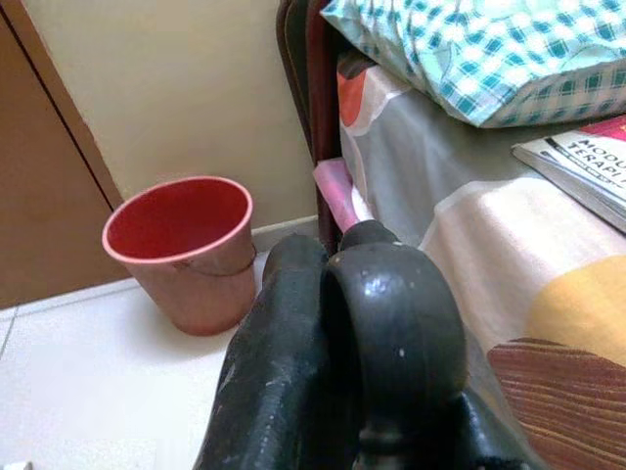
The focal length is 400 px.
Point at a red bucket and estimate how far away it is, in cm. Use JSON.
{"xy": [188, 263], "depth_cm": 73.0}
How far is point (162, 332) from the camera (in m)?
0.93
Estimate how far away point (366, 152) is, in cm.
60.1
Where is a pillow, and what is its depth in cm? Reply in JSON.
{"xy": [503, 63], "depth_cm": 33.8}
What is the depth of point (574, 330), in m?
0.28
